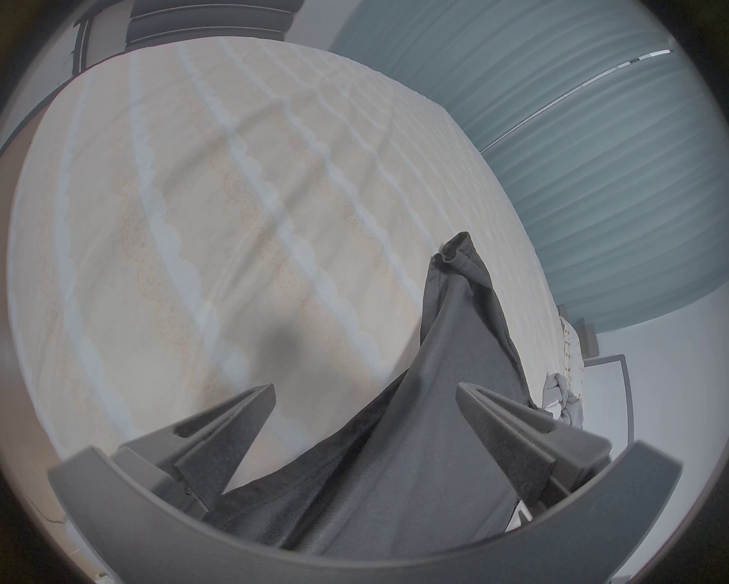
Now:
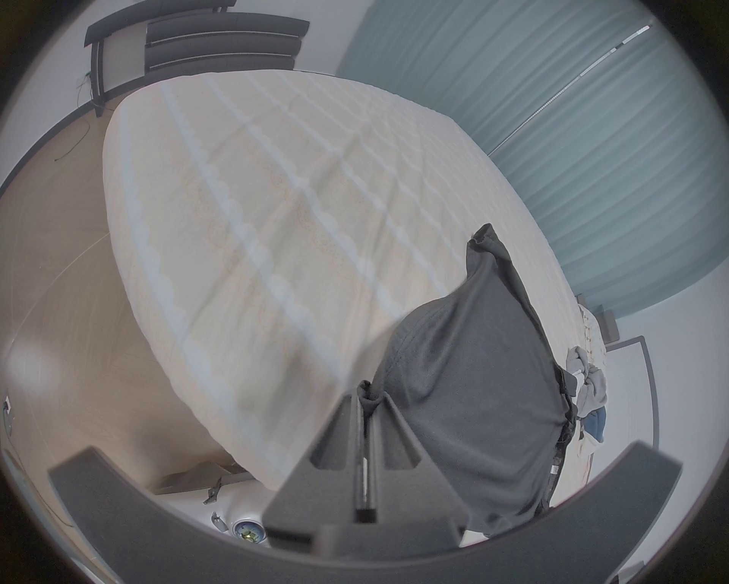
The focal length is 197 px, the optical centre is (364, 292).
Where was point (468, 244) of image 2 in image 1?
[432, 260]
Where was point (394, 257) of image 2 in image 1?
[274, 296]
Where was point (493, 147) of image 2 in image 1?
[488, 143]
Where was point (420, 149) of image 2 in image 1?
[385, 126]
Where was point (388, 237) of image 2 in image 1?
[272, 260]
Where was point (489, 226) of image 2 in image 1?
[465, 236]
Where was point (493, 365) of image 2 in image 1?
[439, 444]
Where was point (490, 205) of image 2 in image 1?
[474, 205]
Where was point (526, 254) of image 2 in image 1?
[512, 267]
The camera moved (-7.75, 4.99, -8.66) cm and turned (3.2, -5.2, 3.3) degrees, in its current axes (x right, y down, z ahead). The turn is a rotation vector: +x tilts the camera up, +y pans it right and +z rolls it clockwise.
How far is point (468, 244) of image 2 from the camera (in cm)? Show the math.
In image 1: (432, 260)
Lens distortion: too large to triangulate
Estimated depth ≈ 29.7 cm
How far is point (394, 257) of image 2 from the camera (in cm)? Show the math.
In image 1: (274, 296)
Lens distortion: small
Corrected for the turn = (274, 296) rotated by (-3.2, 5.2, -3.3) degrees = (295, 311)
Parallax in x = 295 - 394 = -99 px
Pixels from centre = 295 - 364 = -69 px
Depth = (focal length · move right - pixels from centre · move ahead) / parallax = (197 · (-7.75) - (-69) · (-8.66)) / (-99) = (-1526.75 - 597.54) / (-99) = -2124.29 / (-99) = 21.5 cm
